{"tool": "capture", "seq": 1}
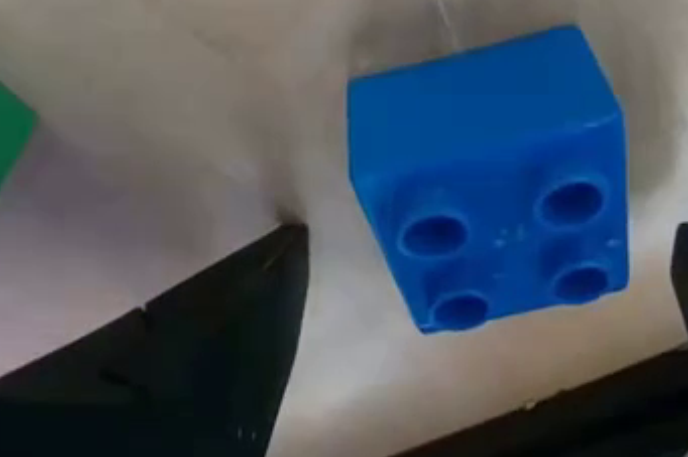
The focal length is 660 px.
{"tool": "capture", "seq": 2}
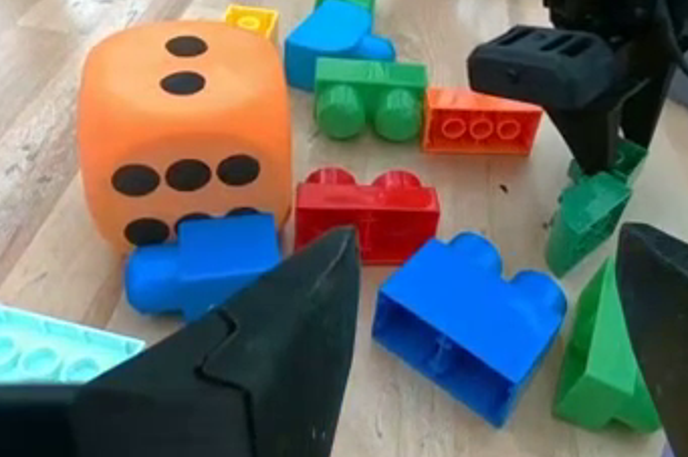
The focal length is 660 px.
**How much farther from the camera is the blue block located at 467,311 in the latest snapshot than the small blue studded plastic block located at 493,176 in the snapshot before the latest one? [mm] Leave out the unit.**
173

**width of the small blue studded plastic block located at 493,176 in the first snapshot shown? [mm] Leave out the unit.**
32

